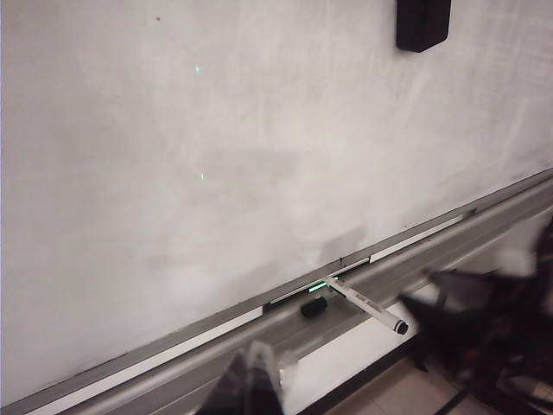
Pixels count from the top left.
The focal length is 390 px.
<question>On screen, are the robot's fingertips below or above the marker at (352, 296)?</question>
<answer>below</answer>
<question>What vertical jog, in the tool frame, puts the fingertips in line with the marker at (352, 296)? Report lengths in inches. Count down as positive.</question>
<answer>10.1</answer>
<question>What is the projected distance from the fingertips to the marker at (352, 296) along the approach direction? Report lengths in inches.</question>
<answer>12.4</answer>
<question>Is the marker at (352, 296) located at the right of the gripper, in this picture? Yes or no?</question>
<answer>yes</answer>
